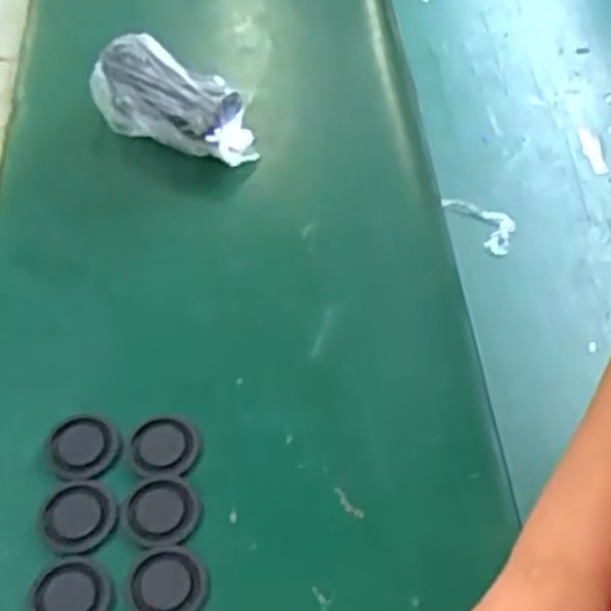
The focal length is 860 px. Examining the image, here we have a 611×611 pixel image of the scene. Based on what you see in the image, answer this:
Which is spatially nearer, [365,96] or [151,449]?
[151,449]

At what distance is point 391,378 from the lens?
581 mm

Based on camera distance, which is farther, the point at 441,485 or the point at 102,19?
the point at 102,19

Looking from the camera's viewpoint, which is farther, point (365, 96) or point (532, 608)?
point (365, 96)

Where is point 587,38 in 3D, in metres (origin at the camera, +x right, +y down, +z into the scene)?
(0.653, -0.618, 2.025)

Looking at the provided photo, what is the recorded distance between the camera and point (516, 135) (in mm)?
1834

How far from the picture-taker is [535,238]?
1674 mm

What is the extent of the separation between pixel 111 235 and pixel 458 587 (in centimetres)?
35.6

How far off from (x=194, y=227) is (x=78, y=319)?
0.378 ft

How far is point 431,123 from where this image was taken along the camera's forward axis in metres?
1.85

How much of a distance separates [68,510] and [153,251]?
0.684ft

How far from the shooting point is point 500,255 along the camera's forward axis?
1.65 metres

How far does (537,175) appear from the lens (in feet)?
5.78

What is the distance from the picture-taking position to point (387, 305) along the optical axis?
0.62 metres

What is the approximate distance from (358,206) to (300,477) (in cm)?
24.2

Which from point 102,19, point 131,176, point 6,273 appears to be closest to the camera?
point 6,273

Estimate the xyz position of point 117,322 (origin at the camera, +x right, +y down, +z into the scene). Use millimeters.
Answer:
(-131, 12, 601)

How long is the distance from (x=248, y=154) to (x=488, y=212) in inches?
42.16

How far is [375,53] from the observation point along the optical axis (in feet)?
2.56

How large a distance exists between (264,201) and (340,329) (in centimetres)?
13.0

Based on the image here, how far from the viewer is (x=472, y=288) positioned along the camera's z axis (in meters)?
1.59

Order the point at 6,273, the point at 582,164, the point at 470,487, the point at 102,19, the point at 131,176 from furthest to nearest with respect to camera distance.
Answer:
the point at 582,164
the point at 102,19
the point at 131,176
the point at 6,273
the point at 470,487

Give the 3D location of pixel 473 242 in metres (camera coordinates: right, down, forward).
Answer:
(0.322, -0.120, 1.657)
